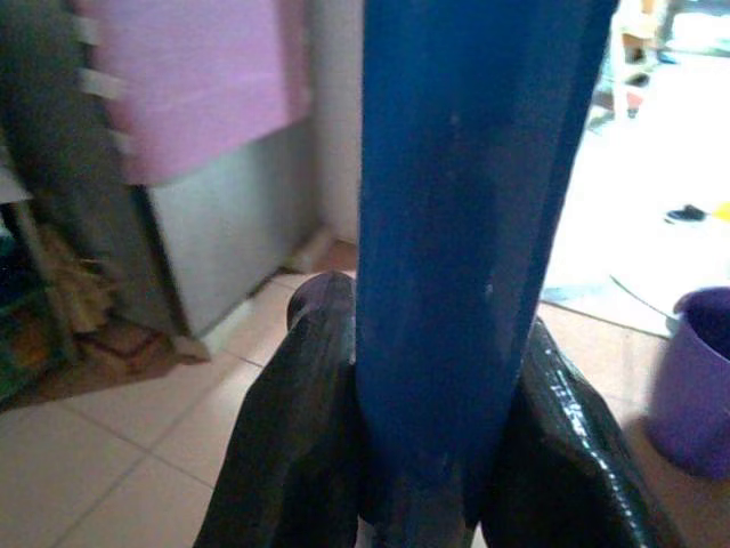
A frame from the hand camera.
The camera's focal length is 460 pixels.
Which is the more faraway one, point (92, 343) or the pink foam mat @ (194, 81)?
point (92, 343)
